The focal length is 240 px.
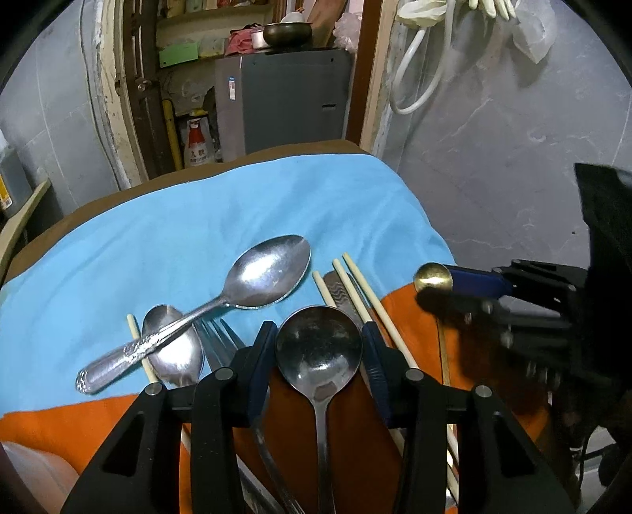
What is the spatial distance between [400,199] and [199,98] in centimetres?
170.3

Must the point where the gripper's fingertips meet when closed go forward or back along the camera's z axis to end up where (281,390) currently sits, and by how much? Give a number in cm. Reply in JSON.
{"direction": "back", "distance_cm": 2.3}

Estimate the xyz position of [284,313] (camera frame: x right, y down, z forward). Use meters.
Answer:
(-0.018, 0.026, 0.133)

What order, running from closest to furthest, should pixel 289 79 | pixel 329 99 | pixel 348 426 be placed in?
pixel 348 426, pixel 289 79, pixel 329 99

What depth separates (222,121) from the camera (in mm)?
1005

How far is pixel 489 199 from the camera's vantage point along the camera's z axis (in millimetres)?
519

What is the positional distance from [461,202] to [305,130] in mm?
710

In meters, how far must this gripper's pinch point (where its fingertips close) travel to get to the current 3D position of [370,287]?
0.043

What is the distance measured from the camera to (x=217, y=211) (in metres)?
0.159

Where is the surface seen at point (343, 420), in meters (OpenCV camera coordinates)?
(0.013, 0.075, 0.101)

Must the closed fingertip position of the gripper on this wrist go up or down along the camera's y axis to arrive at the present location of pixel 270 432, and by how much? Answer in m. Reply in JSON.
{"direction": "down", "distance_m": 0.043}

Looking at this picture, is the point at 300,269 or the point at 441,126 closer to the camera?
the point at 300,269

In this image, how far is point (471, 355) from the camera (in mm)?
124

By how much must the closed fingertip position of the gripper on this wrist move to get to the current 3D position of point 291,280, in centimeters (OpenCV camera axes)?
(-1.4, -2.7, 0.6)

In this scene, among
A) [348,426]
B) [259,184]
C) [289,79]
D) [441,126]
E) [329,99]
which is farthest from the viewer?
[329,99]

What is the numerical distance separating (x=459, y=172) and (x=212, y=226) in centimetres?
69.3

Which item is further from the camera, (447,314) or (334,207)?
(334,207)

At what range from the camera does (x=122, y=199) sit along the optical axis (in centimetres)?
15.5

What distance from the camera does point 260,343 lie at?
0.099 metres

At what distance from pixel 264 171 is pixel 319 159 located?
0.055m

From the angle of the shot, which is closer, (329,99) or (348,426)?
(348,426)

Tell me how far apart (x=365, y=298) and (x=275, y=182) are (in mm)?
112

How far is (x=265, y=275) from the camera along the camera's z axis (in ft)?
0.434

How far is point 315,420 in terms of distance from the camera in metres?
0.100

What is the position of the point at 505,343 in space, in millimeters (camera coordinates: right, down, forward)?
(92, 38, 88)

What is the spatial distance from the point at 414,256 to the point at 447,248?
0.046 m

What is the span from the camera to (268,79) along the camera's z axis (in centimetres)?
67.8
